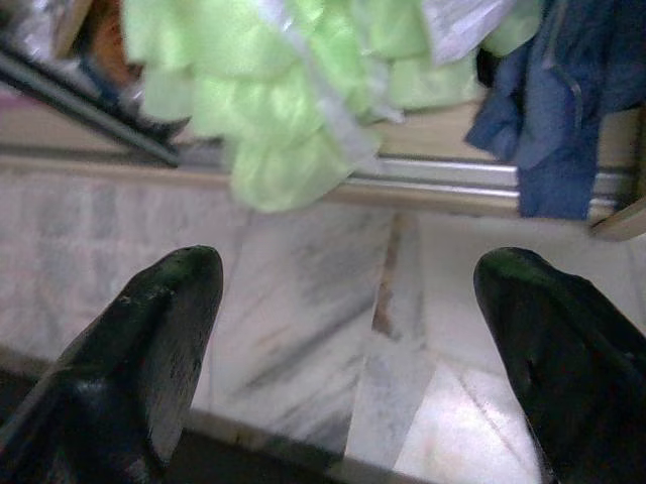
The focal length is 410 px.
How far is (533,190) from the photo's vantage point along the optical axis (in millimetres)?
573

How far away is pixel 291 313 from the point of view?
753 millimetres

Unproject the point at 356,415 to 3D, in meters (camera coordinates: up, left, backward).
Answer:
(-0.300, -0.054, -0.688)

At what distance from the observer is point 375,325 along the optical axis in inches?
27.54

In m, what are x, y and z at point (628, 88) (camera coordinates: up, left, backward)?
(0.182, -0.362, -0.476)

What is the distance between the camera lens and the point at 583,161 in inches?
21.09

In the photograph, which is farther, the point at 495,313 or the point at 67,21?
the point at 67,21

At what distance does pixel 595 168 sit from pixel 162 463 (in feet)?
2.033

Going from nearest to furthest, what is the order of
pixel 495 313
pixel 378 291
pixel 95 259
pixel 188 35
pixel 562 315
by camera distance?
pixel 562 315 < pixel 495 313 < pixel 188 35 < pixel 378 291 < pixel 95 259

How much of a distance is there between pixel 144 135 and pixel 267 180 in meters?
0.303

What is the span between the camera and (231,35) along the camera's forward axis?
354 millimetres

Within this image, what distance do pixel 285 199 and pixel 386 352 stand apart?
12.72 inches

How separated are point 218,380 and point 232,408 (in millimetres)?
60

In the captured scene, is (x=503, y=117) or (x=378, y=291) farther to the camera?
(x=378, y=291)

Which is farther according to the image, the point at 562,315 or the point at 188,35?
the point at 188,35

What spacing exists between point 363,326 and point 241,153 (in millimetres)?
369

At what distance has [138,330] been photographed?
0.202ft

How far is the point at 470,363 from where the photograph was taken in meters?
0.643

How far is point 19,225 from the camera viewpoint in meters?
0.970

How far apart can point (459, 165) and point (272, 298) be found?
409 mm

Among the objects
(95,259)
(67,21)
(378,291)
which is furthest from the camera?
(95,259)

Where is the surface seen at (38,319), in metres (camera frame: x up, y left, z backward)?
(-0.183, 0.665, -0.929)

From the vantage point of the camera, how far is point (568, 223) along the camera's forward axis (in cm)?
62.6
